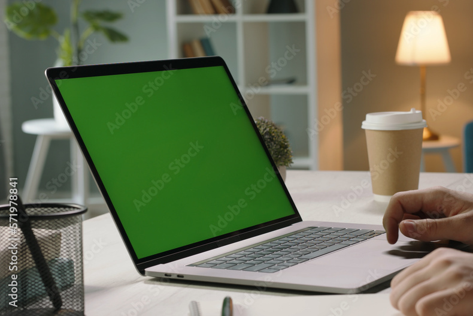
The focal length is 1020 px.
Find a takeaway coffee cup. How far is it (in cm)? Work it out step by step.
Position in the image: (394, 150)
Edges: (388, 201), (396, 112)
Size in pixels = √((396 - 388)² + (201 - 112)²) = 89 px
Physical size ≈ 12.1 cm
Depth = focal length · physical size / size in pixels = 1020 · 12.1 / 89 = 138.7 cm
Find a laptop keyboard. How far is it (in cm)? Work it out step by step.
Position in the image: (289, 249)
Edges: (188, 265), (382, 231)
Size in pixels = √((382 - 188)² + (265 - 231)²) = 197 px
Physical size ≈ 21.3 cm
Depth = focal length · physical size / size in pixels = 1020 · 21.3 / 197 = 110.3 cm
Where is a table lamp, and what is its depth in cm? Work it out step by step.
Position in the image: (423, 50)
Edges: (421, 11), (426, 139)
Size in pixels = √((426 - 421)² + (139 - 11)²) = 128 px
Physical size ≈ 42.0 cm
Depth = focal length · physical size / size in pixels = 1020 · 42.0 / 128 = 334.7 cm
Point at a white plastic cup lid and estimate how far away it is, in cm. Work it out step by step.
Position in the image: (394, 120)
Edges: (361, 122), (424, 120)
Size in pixels = √((424 - 361)² + (122 - 120)²) = 63 px
Physical size ≈ 8.5 cm
Depth = focal length · physical size / size in pixels = 1020 · 8.5 / 63 = 137.6 cm
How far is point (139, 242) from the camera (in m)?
1.06
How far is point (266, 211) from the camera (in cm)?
121.0
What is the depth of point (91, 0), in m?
4.00
